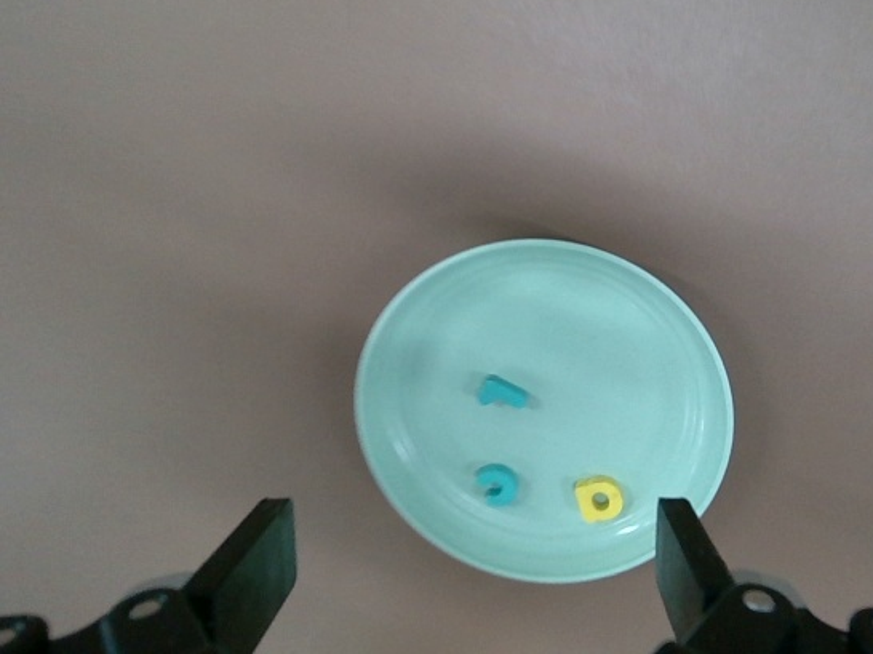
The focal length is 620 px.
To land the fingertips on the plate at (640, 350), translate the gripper 7.6 centimetres right, 0.9 centimetres up and 16.6 centimetres forward.
